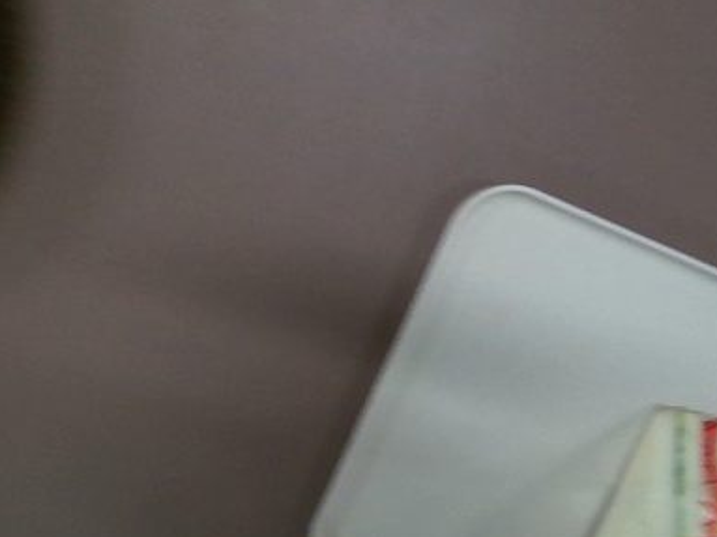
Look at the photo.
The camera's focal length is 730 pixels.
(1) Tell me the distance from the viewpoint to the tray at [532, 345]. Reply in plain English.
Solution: Roughly 16.6 in.
